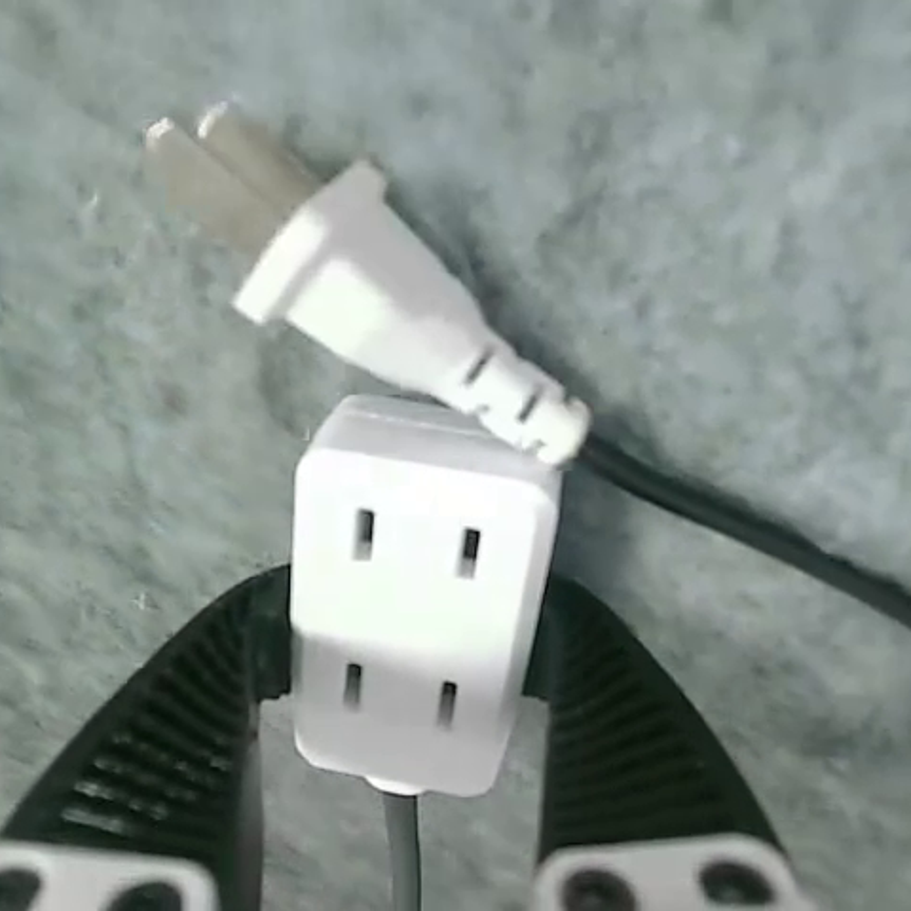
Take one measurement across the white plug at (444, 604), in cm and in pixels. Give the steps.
Actual size ≈ 3.0 cm
Opposite edges: (293, 574), (535, 623)
Size in pixels = √((535 − 293)² + (623 − 574)²) = 247 px
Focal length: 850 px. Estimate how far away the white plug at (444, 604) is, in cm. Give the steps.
Depth = focal length × actual size / size in pixels = 850 × 3.0 / 247 = 10.3 cm
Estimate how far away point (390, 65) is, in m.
0.092
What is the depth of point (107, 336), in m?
0.126
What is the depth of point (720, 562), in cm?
10.8
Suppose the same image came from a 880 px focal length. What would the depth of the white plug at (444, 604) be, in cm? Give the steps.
Depth = focal length × actual size / size in pixels = 880 × 3.0 / 247 = 10.7 cm
